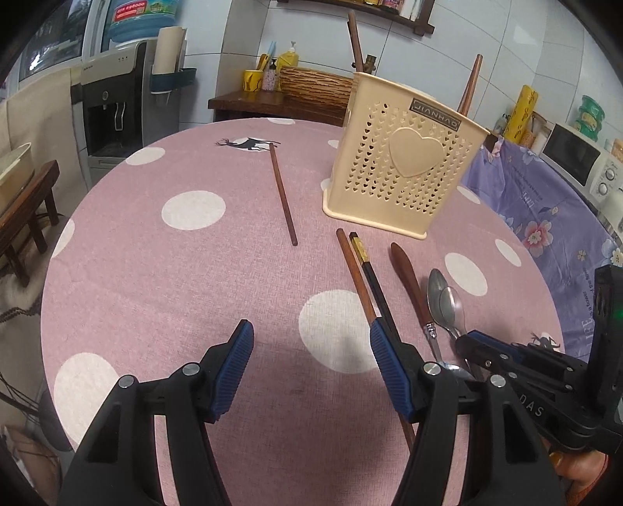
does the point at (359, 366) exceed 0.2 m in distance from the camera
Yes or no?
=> No.
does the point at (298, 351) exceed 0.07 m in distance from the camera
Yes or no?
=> Yes.
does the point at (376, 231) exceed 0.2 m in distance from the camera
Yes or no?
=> Yes.
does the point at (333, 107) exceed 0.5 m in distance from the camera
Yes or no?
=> Yes.
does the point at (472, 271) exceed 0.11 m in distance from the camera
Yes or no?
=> Yes.
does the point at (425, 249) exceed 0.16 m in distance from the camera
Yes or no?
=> Yes.
